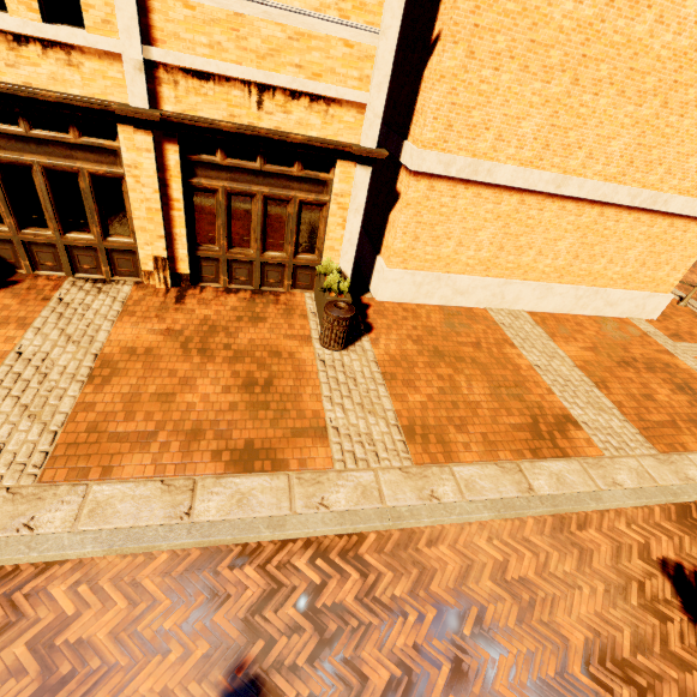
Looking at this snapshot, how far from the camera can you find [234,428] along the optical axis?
232 inches

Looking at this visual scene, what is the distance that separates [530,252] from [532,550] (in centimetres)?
737

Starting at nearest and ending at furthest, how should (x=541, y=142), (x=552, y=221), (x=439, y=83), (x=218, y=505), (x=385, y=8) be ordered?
1. (x=218, y=505)
2. (x=385, y=8)
3. (x=439, y=83)
4. (x=541, y=142)
5. (x=552, y=221)

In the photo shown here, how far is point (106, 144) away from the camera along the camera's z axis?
7.06 m

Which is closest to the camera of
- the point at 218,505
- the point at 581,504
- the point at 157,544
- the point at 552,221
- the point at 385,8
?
the point at 157,544

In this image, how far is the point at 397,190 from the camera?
8978 millimetres

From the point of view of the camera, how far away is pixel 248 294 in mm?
9027

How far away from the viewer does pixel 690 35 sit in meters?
7.52

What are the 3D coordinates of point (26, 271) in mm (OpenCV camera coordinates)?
(-6726, -1592, 8164)

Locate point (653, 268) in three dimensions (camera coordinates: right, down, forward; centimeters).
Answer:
(872, -228, 1098)

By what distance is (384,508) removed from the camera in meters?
5.22

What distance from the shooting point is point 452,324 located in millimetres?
9631

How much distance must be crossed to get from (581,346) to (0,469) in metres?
11.7

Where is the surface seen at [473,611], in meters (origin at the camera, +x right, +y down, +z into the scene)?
(1.50, 3.17, 4.50)

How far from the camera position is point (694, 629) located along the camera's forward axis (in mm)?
4776

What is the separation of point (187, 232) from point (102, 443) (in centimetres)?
477

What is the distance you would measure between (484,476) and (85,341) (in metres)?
7.14

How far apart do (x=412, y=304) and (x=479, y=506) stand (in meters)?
5.76

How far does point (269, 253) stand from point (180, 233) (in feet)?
6.13

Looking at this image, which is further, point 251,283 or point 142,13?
point 251,283

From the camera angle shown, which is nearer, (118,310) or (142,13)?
(142,13)

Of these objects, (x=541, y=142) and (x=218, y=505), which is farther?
(x=541, y=142)

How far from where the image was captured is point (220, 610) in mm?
4077
